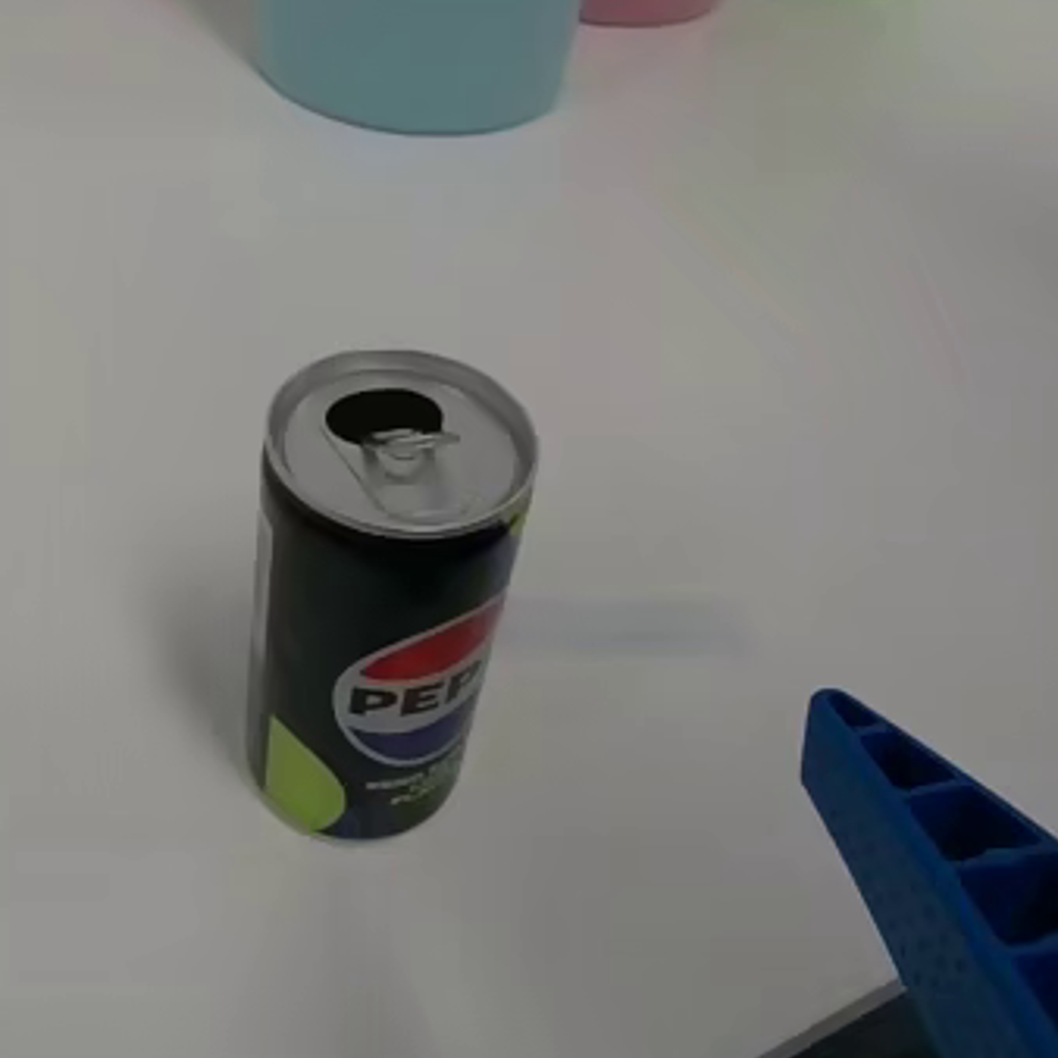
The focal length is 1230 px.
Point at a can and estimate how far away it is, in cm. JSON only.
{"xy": [392, 605], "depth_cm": 22.8}
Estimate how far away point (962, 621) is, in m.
0.346
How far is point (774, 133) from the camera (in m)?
0.584
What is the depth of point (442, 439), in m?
0.239
